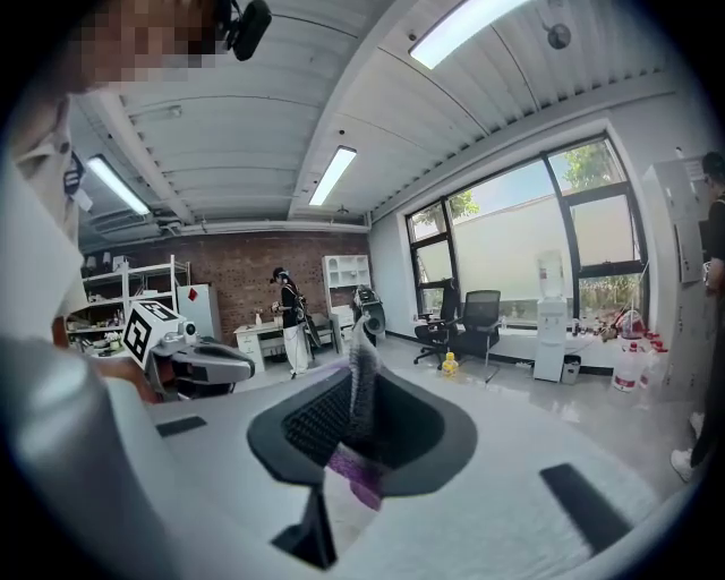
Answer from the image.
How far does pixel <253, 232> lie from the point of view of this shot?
It's about 3.02 m away.
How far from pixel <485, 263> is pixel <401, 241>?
Approximately 1.62 m.
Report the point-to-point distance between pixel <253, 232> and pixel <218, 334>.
Approximately 2.04 m.
